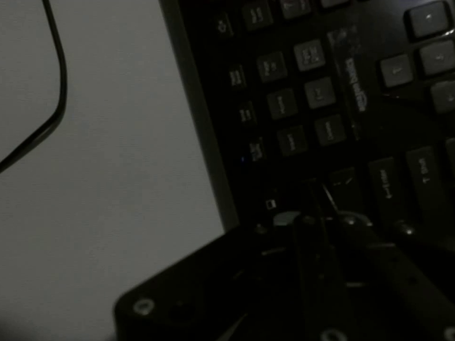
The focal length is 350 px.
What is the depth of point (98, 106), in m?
0.209
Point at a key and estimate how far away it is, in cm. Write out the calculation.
Position in the image: (330, 130)
Edge pixels: (317, 134), (344, 126)
Size in the image = √((344 − 317)² + (134 − 126)²) = 28 px
Actual size ≈ 1.4 cm
Depth = focal length × actual size / size in the image = 350 × 1.4 / 28 = 17.5 cm
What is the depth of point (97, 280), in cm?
21.6
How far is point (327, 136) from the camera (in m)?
0.173
